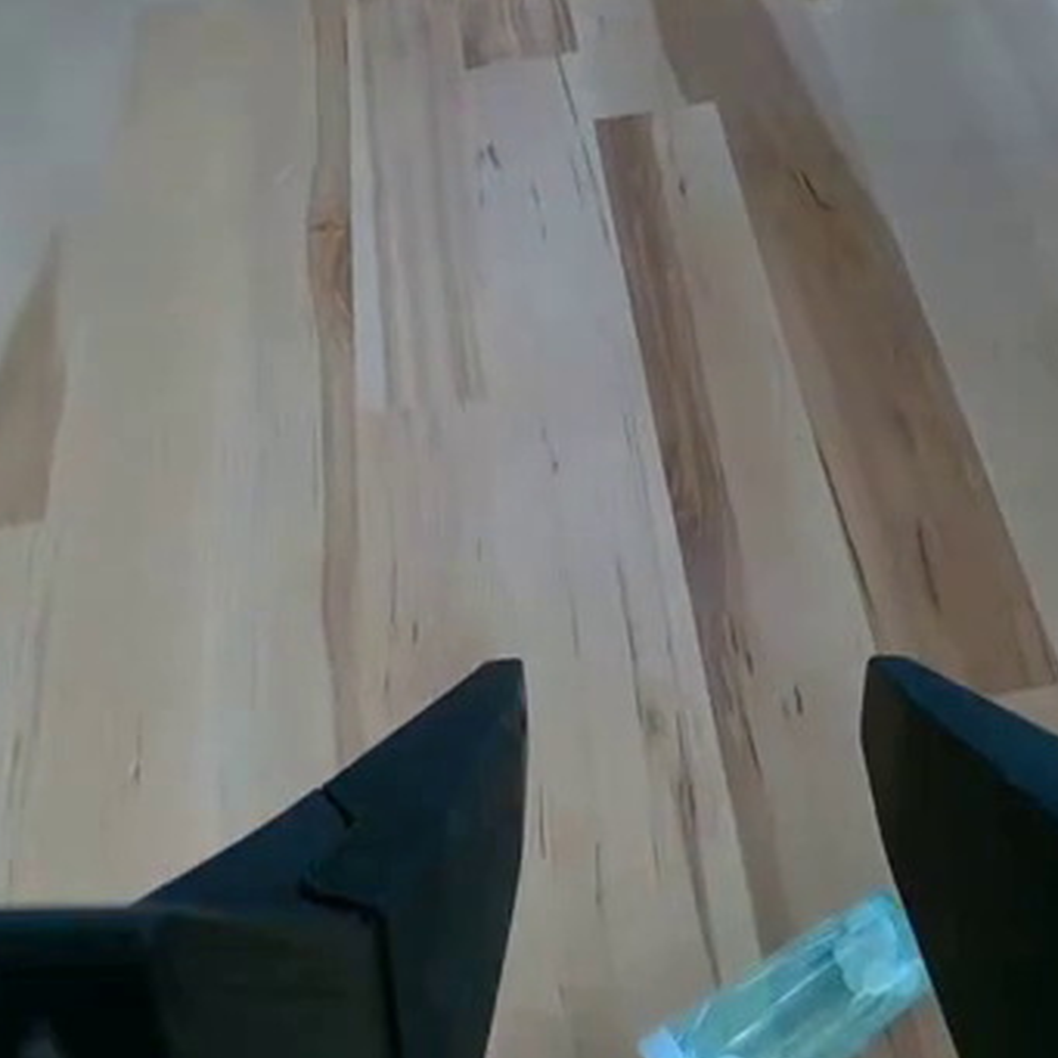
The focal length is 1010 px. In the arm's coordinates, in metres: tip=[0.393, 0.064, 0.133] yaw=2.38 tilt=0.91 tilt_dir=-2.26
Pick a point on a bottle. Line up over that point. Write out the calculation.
Bottle: pixel (777, 1031)
Going straight down, the gripper lands at: (720, 922)
Error right in the image ≈ 0.010 m
Error up in the image ≈ -0.024 m
Image right, in the arm's axes = (cos(yaw), sin(yaw)) = (cos(2.38), sin(2.38)) = (-0.724, 0.690)
Image up, in the arm's axes = (-sin(yaw), cos(yaw)) = (-0.690, -0.724)
Move = error right * image right + error up * image up = 0.010 * (-0.724, 0.690) + (-0.024) * (-0.690, -0.724) = (0.009, 0.024) m
New position = tip + move = (0.393, 0.064) + (0.009, 0.024) = (0.402, 0.088) m
Distance to move = sqrt(0.009^2 + 0.024^2) = 0.026 m
Lined up already (within 0.02 m)? 0.026 >= 0.02, so no
